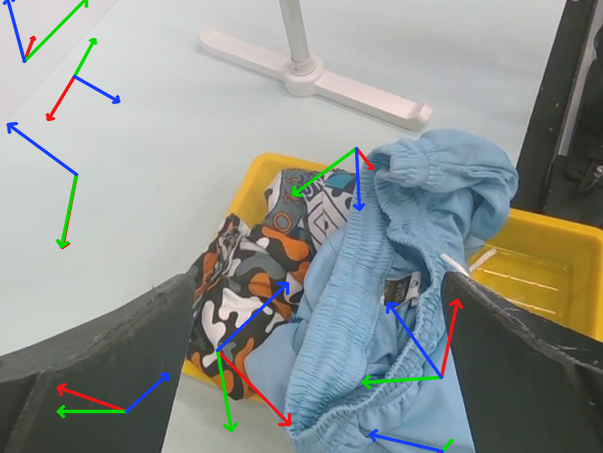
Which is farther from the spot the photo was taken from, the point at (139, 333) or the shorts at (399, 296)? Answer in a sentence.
The shorts at (399, 296) are the more distant one.
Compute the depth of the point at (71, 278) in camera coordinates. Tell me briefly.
Around 21.2 inches.
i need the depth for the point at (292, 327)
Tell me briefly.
Depth: 14.0 inches.
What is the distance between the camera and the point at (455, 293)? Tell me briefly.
5.2 inches or so.
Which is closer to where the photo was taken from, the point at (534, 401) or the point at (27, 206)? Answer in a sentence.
It looks like the point at (534, 401) is nearer.
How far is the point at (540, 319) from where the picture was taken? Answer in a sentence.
Its depth is about 3.9 inches.
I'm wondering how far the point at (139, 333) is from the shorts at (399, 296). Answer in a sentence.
It comes to 11.2 inches.
